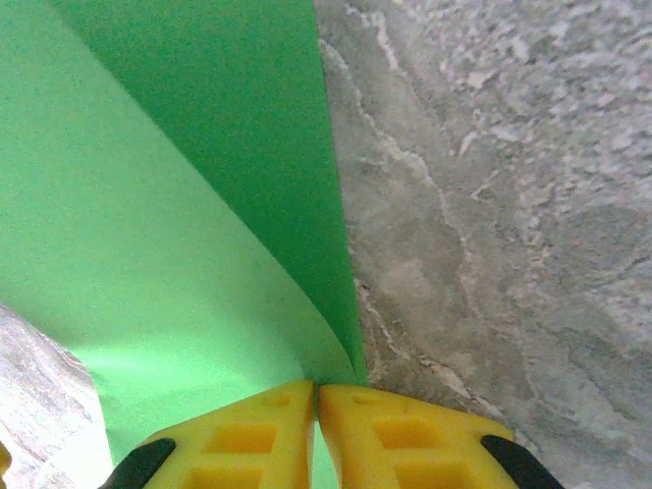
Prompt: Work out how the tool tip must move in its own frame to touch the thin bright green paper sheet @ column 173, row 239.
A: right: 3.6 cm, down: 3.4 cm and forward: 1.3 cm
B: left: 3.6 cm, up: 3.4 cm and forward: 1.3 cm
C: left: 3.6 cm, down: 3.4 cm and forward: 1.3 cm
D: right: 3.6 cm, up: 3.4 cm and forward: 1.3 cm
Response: B

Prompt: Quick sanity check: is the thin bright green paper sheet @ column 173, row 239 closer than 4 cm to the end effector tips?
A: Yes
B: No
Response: B

